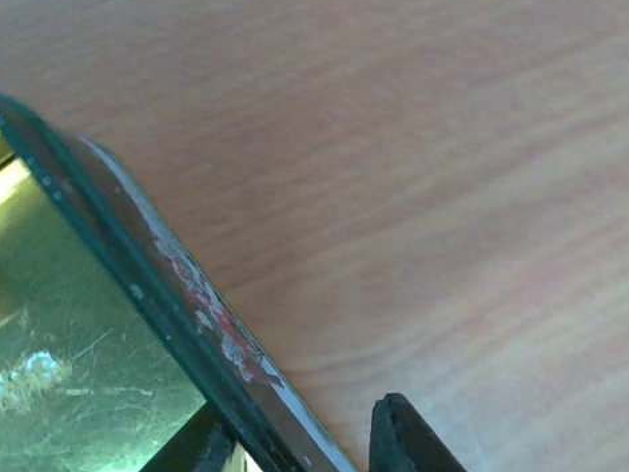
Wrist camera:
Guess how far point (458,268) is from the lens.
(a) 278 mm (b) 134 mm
b
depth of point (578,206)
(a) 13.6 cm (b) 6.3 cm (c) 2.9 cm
a
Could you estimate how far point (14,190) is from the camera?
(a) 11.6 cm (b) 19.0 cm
a
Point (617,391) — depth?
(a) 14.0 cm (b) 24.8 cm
a
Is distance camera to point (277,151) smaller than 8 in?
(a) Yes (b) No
a
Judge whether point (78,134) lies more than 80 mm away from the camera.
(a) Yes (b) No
a
